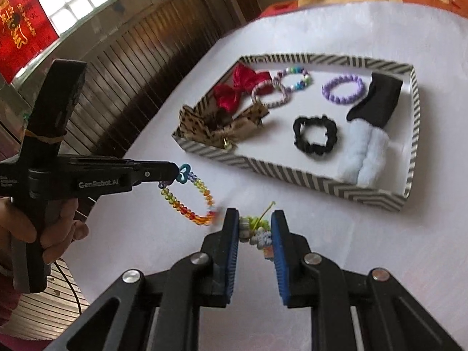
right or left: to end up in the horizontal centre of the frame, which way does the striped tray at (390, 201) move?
Left.

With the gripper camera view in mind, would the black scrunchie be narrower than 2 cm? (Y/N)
N.

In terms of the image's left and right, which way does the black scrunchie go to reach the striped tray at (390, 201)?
Right.

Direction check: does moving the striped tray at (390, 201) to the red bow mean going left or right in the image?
Left.

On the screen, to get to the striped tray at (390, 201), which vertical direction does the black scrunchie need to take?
Down.

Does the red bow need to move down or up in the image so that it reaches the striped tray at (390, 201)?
Down.

